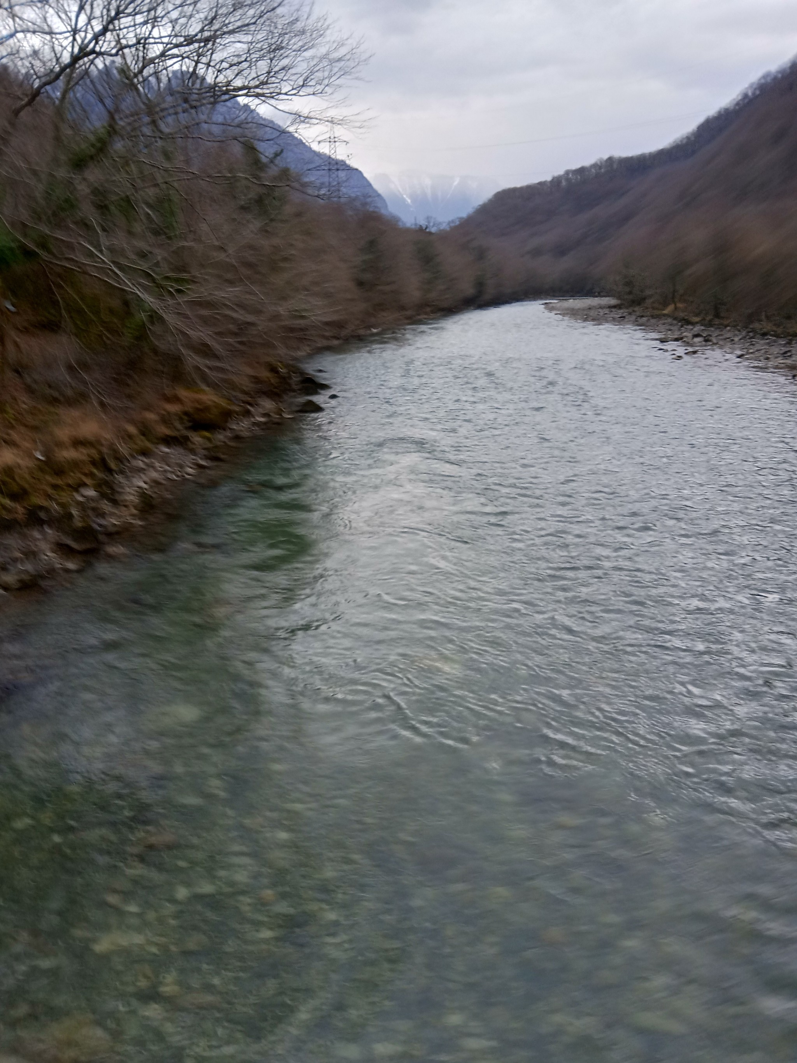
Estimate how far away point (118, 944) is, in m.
4.020
